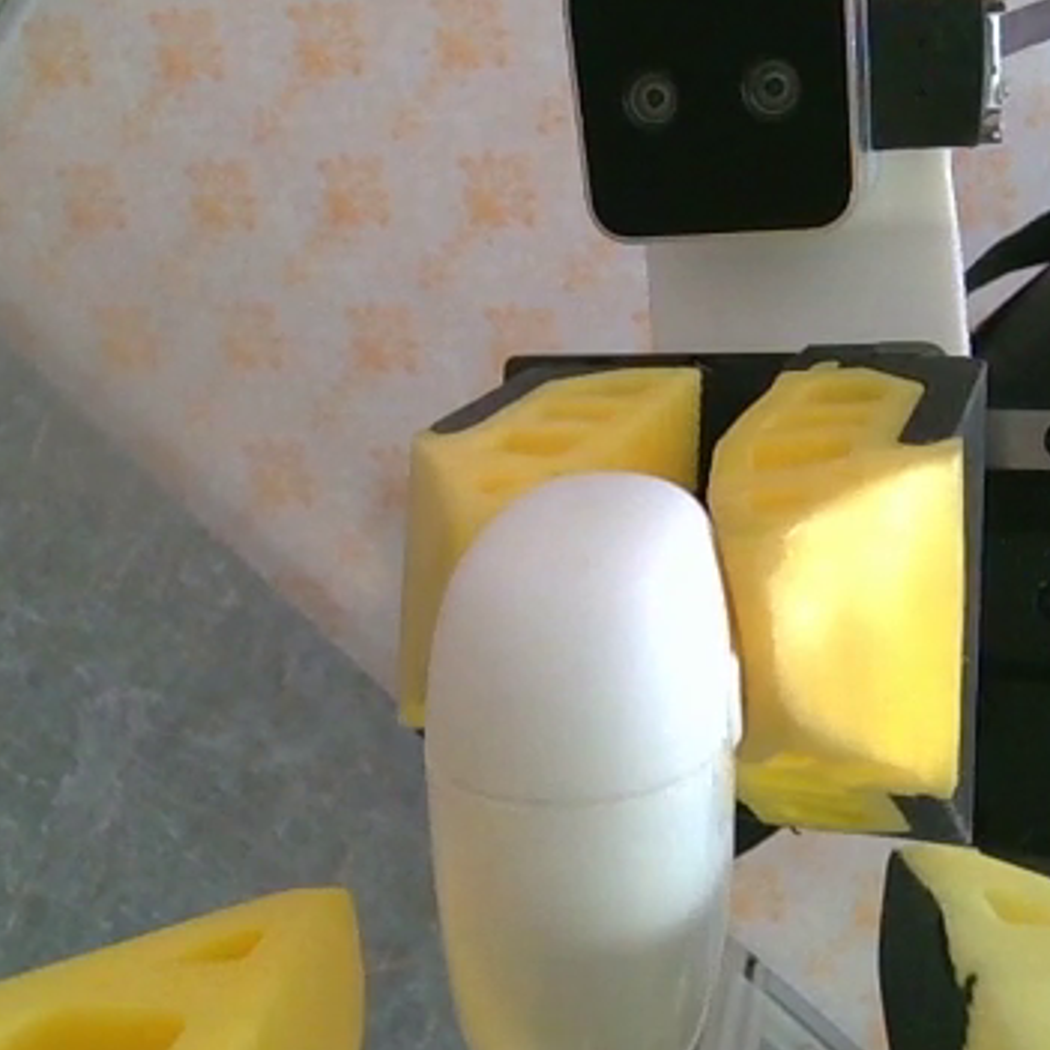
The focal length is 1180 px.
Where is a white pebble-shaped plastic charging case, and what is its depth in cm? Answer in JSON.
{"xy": [587, 698], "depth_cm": 7.8}
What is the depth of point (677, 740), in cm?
8.0
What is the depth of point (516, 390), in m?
0.158
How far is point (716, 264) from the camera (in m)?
0.186
